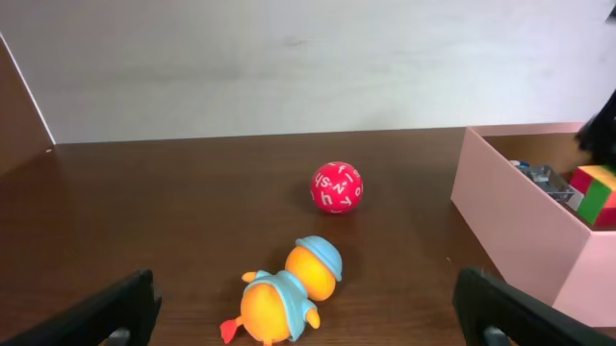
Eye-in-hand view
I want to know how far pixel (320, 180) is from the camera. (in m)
Pixel (320, 180) has a depth from the camera of 0.380 metres.
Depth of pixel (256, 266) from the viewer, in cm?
Relative to the camera, pixel (256, 266) sits at a depth of 33.3 centimetres.
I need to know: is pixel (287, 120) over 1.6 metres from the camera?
no
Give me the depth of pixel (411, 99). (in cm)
From the lens, pixel (411, 99) is about 60.7 centimetres away.
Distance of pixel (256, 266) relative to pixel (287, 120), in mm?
Going straight from pixel (287, 120) to pixel (256, 266) covers 364 millimetres.
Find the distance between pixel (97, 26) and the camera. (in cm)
The distance between the lens and pixel (97, 26) is 55.2 centimetres.
